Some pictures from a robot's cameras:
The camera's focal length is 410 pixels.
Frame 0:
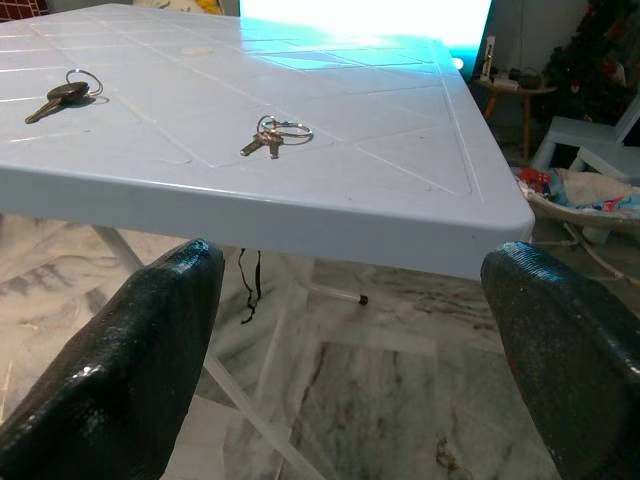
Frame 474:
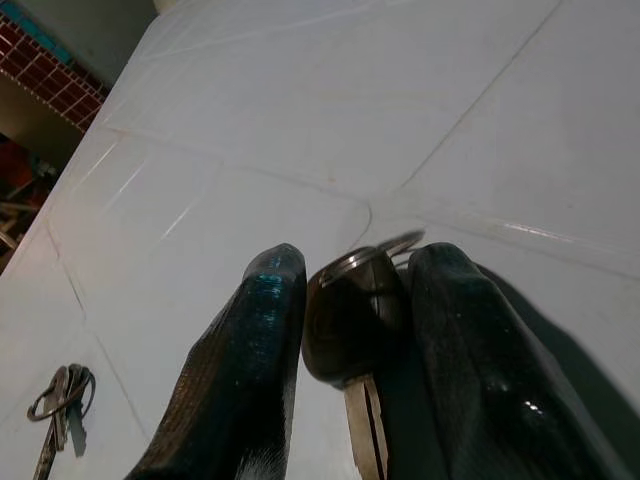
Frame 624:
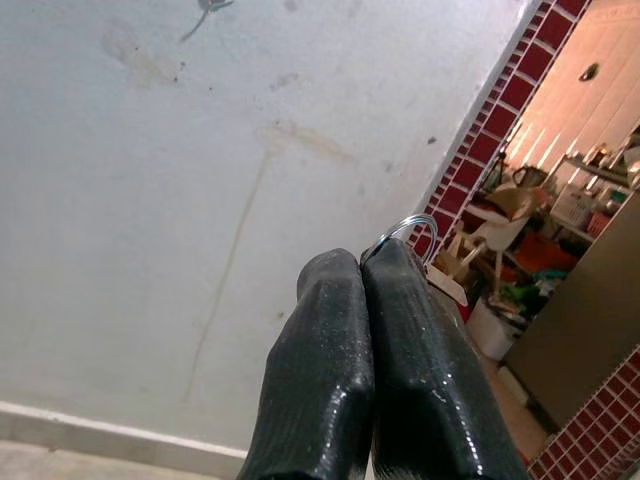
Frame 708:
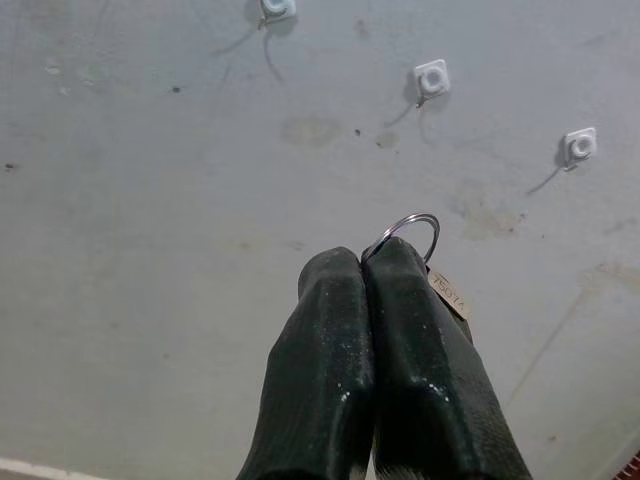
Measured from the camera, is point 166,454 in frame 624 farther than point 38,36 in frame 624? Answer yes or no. Yes
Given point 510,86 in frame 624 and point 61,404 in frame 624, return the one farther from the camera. Point 61,404 in frame 624
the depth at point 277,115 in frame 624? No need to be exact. 640 millimetres
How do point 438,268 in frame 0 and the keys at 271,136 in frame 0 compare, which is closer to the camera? Point 438,268 in frame 0
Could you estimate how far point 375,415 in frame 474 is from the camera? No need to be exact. 95 millimetres
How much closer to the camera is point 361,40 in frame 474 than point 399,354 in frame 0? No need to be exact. 829 millimetres
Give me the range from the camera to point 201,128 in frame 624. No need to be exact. 636 millimetres
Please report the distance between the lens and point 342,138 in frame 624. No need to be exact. 663 millimetres
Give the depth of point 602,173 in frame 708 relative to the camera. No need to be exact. 549 millimetres
